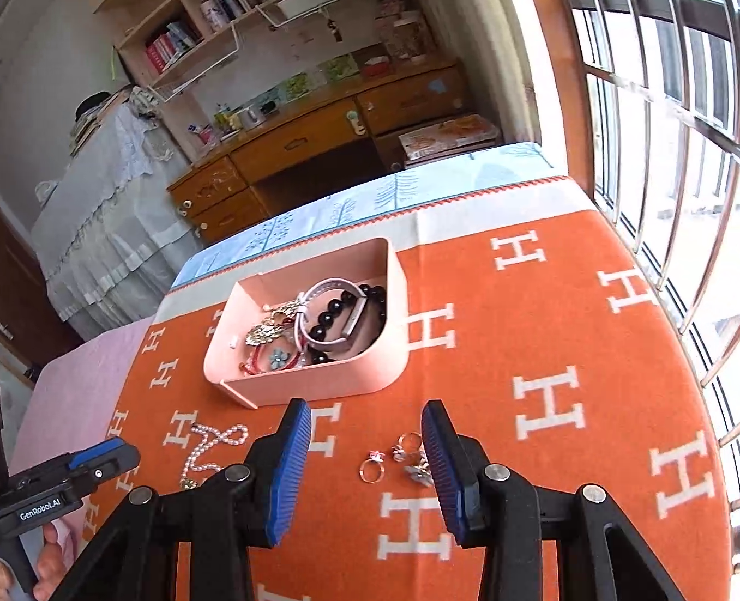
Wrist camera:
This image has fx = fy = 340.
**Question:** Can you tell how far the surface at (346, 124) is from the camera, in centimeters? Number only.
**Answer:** 105.9

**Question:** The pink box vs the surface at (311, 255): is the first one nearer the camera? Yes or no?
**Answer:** yes

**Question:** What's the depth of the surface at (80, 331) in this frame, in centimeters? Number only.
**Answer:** 193.0

